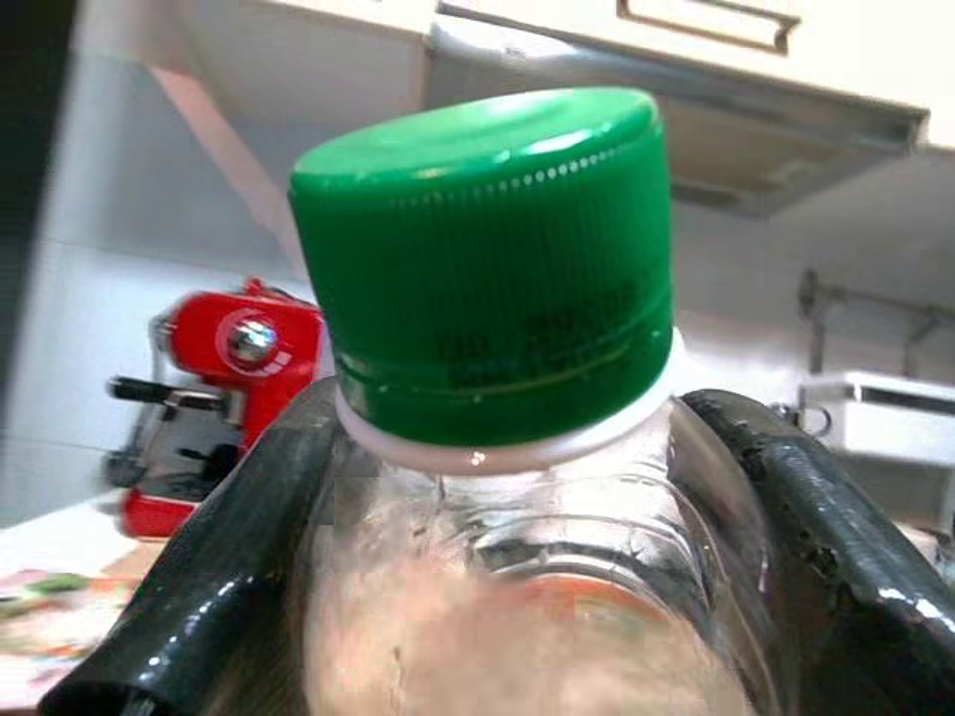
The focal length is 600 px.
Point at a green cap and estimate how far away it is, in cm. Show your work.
Position in the image: (485, 239)
Endpoints: (322, 309), (669, 235)
Size in the image = sqrt((669 - 322)^2 + (309 - 235)^2) = 355 px
Actual size ≈ 3.9 cm
Distance from the camera = focal length * actual size / size in the image = 600 * 3.9 / 355 = 6.6 cm
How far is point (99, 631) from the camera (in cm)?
36.7
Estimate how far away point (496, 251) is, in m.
0.066
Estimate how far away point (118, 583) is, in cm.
43.6
